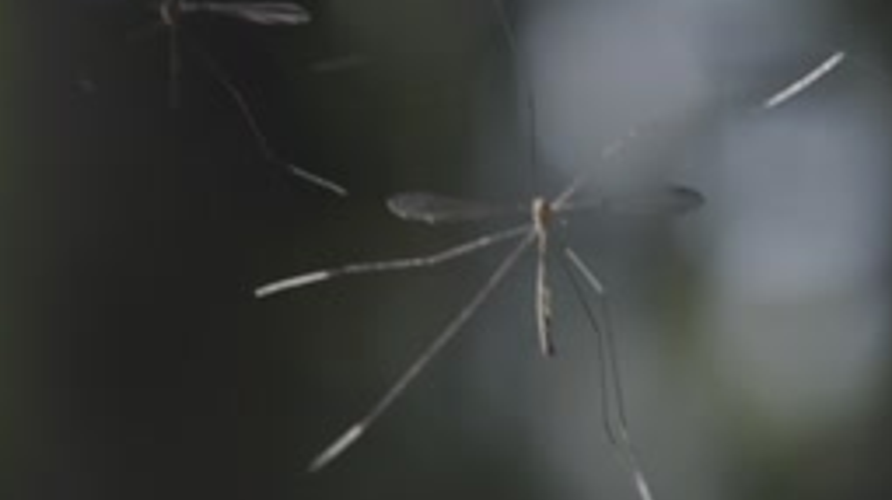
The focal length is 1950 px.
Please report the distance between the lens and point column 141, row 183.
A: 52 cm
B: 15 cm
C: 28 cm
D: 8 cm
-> B
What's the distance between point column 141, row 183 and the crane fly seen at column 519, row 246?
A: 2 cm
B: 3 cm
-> B
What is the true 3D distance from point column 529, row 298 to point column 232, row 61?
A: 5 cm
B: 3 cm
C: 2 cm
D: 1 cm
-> B
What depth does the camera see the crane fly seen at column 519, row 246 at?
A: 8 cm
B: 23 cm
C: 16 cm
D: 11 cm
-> C
